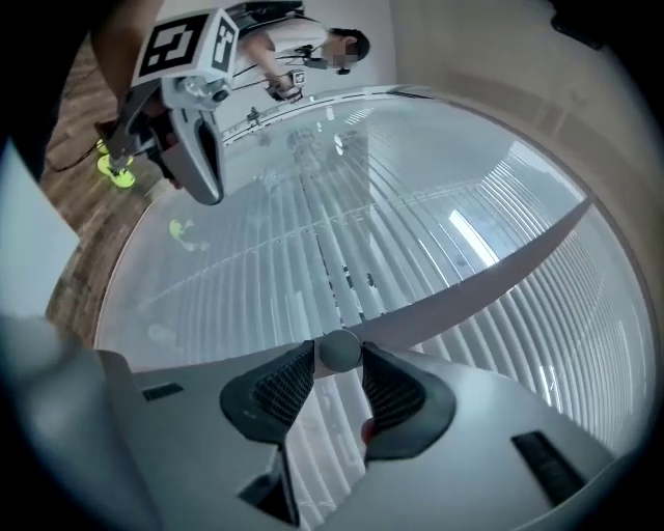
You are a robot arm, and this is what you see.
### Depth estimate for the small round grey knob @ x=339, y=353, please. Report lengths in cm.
about 10.4 cm

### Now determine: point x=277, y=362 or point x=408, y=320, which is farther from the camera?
point x=408, y=320

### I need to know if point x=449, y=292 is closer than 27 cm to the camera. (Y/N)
Y

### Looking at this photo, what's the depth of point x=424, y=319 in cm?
about 11.3 cm

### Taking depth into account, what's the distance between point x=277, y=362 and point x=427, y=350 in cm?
about 11.9 cm

